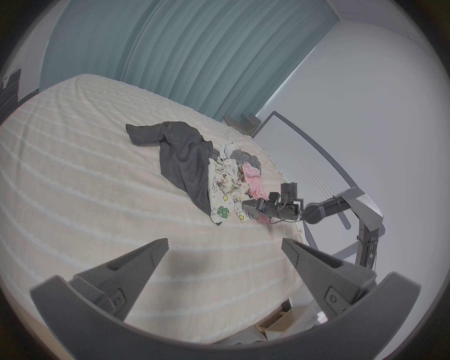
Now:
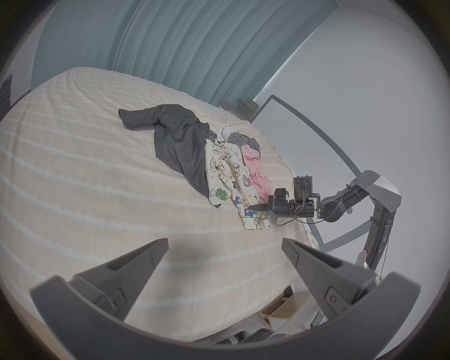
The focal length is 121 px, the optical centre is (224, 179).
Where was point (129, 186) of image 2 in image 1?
[135, 203]
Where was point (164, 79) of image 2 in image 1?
[170, 92]
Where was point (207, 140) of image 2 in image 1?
[210, 160]
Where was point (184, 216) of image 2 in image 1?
[187, 233]
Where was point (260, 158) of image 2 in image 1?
[261, 175]
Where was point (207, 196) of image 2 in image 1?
[208, 214]
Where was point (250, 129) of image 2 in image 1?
[252, 146]
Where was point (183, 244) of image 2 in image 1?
[185, 260]
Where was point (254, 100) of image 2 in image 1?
[257, 115]
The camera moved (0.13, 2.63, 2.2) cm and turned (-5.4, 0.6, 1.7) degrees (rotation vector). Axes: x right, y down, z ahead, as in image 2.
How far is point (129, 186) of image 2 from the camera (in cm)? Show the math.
In image 1: (135, 203)
Lens distortion: too large to triangulate
Depth ~ 25.5 cm
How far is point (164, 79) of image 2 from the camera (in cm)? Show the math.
In image 1: (170, 92)
Lens distortion: too large to triangulate
Depth ~ 98.2 cm
